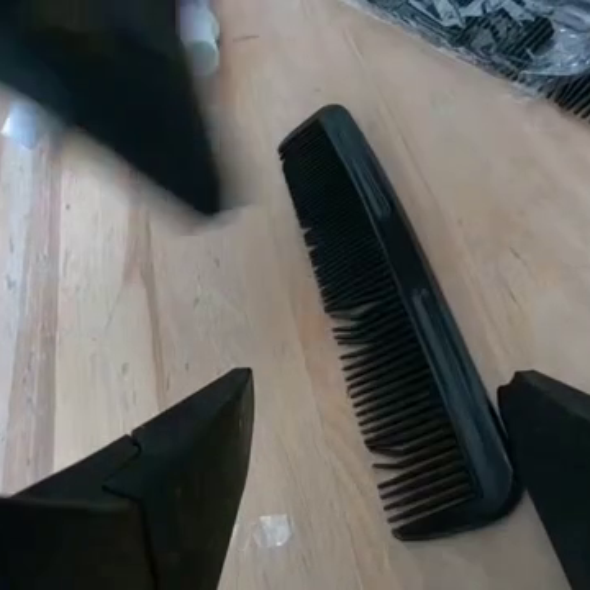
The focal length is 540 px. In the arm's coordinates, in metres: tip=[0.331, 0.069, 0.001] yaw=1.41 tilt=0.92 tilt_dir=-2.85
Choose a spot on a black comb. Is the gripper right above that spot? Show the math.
Black comb: pixel (394, 325)
Spot straight below the gripper: (401, 401)
Offset right in the picture ~ 0.000 m
Offset up in the picture ~ 0.018 m
Picture right, in the arm's axes = (cos(yaw), sin(yaw)) = (cos(1.41), sin(1.41)) = (0.160, 0.987)
Picture up, in the arm's axes = (-sin(yaw), cos(yaw)) = (-0.987, 0.160)
Move = offset right * picture right + offset up * picture up = 0.000 * (0.160, 0.987) + 0.018 * (-0.987, 0.160) = (-0.018, 0.003) m
Target = tip + move = (0.331, 0.069) + (-0.018, 0.003) = (0.313, 0.072) m
Length of the move = sqrt((-0.018)**2 + 0.003**2) = 0.018 m
Lined up (within 0.02 m)? 0.018 < 0.02, so yes
